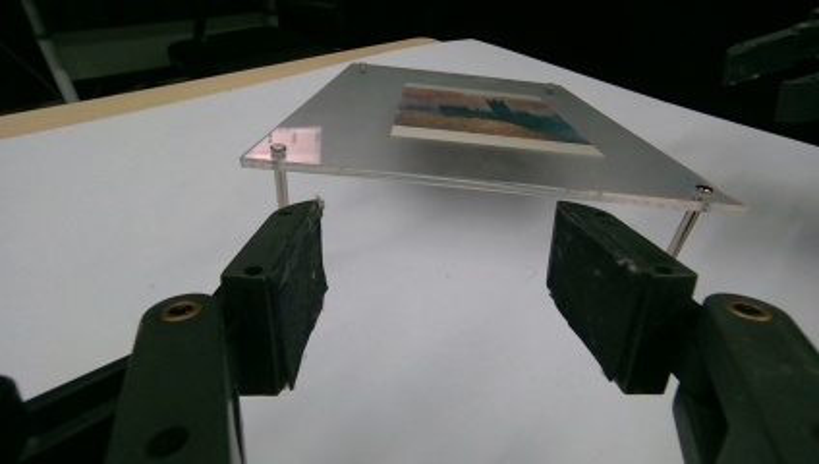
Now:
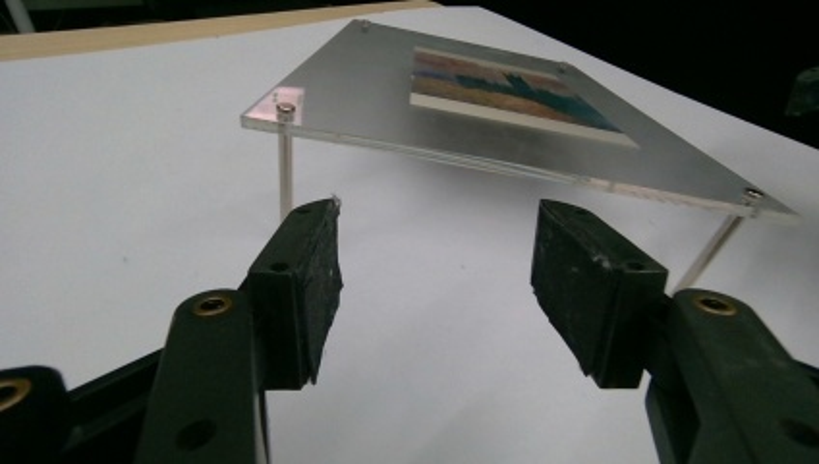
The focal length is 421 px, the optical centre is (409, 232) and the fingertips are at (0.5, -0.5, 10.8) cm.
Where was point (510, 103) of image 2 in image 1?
[486, 126]
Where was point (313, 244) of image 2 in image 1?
[292, 247]
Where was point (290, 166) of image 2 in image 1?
[286, 197]
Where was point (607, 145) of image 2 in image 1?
[575, 157]
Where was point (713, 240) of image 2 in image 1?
[677, 236]
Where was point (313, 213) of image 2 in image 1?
[295, 215]
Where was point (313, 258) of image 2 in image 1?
[291, 261]
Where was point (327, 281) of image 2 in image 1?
[308, 284]
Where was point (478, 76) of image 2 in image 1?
[460, 104]
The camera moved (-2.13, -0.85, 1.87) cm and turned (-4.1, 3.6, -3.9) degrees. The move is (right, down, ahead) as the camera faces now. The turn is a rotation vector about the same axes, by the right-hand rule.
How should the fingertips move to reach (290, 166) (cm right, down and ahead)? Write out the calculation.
Same point in image 1: (286, 197)
Lens distortion: small
With the camera's turn undone = (286, 197) rotated by (4.1, -3.6, 3.9) degrees = (259, 156)
Parallax in x = 259 - 290 = -31 px
Pixels from centre = 259 - 409 = -150 px
Depth = (focal length * move right - pixels from centre * move ahead) / parallax = (421 * (-2.13) - (-150) * 1.87) / (-31) = (-896.73 - (-280.5)) / (-31) = -616.23 / (-31) = 19.9 cm
Right of the camera = (x - centre x) * depth / focal length = (290 - 409) * 19.9 / 421 = -5.6 cm
Down from the camera = (y - centre y) * depth / focal length = (166 - 232) * 19.9 / 421 = -3.1 cm
Offset = (right, down, depth) - fingertips = (-5.6, -3.1, 19.9) - (0.5, -0.5, 10.8) = (-6.1, -2.6, 9.1) cm
Between the fingers? no
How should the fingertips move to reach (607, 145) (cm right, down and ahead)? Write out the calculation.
Same point in image 1: (575, 157)
Lens distortion: small
With the camera's turn undone = (575, 157) rotated by (4.1, -3.6, 3.9) degrees = (553, 138)
Parallax in x = 553 - 607 = -54 px
Pixels from centre = 553 - 409 = 144 px
Depth = (focal length * move right - pixels from centre * move ahead) / parallax = (421 * (-2.13) - 144 * 1.87) / (-54) = (-896.73 - 269.28) / (-54) = -1166.01 / (-54) = 21.6 cm
Right of the camera = (x - centre x) * depth / focal length = (607 - 409) * 21.6 / 421 = 10.2 cm
Down from the camera = (y - centre y) * depth / focal length = (145 - 232) * 21.6 / 421 = -4.5 cm
Offset = (right, down, depth) - fingertips = (10.2, -4.5, 21.6) - (0.5, -0.5, 10.8) = (9.7, -4.0, 10.8) cm
Between the fingers? no
